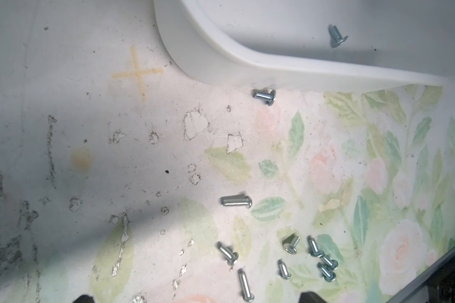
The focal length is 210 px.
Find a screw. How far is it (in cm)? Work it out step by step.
Location: (247, 296)
Edge pixels: (238, 270), (250, 302)
Span in pixels = sqrt((250 - 238)^2 + (302 - 270)^2) = 34 px
Physical span: about 3.0 cm
Distance = focal length * physical span / span in pixels = 210 * 3.0 / 34 = 18.5 cm
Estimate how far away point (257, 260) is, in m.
0.188
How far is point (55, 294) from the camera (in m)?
0.134
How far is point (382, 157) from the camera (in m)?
0.237
